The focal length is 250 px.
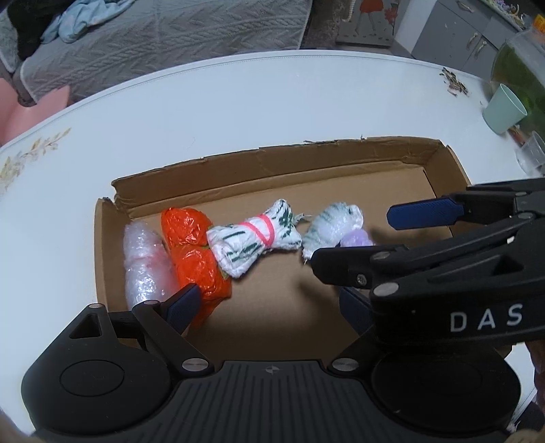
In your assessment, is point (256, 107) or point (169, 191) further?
point (256, 107)

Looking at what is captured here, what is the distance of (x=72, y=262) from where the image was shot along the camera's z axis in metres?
0.177

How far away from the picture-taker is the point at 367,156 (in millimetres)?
216

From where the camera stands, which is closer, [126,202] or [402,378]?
[402,378]

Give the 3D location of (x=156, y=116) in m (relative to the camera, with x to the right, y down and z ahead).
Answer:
(-0.130, -0.123, 0.243)

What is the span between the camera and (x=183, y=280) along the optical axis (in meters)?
0.151

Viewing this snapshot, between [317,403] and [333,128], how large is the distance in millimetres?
260

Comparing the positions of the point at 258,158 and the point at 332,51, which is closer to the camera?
the point at 258,158

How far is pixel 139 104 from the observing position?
24.9 centimetres

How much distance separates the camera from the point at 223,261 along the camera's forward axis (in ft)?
0.516

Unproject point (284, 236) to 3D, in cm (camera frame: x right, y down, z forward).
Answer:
(0.9, 0.7, 17.6)

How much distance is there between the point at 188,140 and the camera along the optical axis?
0.233 metres

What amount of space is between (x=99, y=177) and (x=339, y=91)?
0.967ft

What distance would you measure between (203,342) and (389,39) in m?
1.731

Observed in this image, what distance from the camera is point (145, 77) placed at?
10.52 inches

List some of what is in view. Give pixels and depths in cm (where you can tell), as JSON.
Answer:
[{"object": "white table", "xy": [238, 113], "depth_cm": 25.1}, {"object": "cardboard box", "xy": [340, 161], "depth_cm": 21.0}, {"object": "pink band", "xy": [270, 229]}, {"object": "green cup", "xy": [504, 109]}, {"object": "bubble-wrap roll", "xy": [144, 262], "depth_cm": 14.6}]

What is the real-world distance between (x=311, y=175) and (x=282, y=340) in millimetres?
136

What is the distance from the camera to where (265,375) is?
0.056 meters
